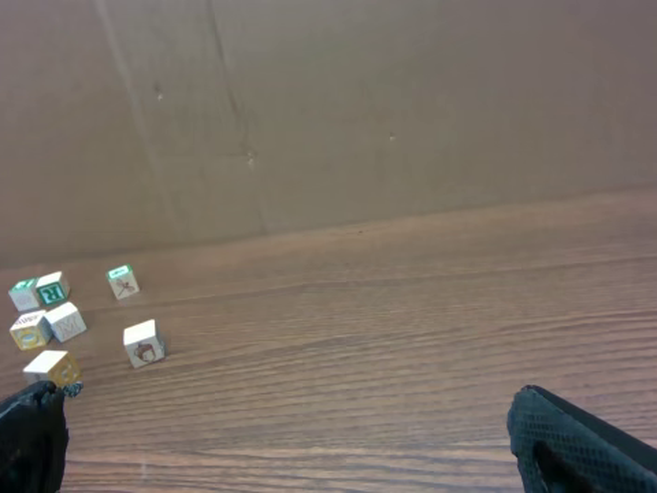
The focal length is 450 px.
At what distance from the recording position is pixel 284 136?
58.5cm

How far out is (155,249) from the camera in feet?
2.209

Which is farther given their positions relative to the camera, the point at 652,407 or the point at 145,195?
the point at 145,195

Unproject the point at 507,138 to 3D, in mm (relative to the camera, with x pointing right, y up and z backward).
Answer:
(221, 134, -567)

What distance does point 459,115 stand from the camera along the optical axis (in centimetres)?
55.7

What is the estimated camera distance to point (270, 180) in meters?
0.615

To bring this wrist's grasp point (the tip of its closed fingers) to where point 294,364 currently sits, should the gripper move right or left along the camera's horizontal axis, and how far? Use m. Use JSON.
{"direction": "left", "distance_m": 0.023}

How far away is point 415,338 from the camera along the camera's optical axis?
1.273 ft

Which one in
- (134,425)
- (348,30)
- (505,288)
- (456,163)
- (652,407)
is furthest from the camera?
(456,163)

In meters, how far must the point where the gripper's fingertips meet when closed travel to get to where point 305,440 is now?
0.238

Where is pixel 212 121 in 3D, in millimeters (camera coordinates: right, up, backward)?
(-155, 167, -582)

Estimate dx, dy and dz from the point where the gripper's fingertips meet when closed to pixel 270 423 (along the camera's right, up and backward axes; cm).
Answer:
(-3.7, -9.8, -23.4)

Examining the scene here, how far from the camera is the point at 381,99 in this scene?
55.5 centimetres

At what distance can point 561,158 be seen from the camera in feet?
1.879

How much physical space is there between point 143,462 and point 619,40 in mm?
626

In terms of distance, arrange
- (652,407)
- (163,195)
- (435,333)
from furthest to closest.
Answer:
(163,195) > (435,333) > (652,407)

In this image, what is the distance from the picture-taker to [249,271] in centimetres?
55.5

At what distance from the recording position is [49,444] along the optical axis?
81mm

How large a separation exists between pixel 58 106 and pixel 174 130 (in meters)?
0.171

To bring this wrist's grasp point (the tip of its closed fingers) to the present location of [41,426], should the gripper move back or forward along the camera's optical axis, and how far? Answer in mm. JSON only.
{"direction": "back", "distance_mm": 17}

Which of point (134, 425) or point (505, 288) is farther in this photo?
point (505, 288)

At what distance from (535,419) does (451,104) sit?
0.516 m

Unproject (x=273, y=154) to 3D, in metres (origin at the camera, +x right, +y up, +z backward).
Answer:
(-0.076, 0.125, -0.597)

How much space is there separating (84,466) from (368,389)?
8.71 inches

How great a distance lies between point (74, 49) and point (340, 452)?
0.578m

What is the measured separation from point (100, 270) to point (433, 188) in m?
0.492

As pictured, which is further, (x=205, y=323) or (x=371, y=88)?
(x=371, y=88)
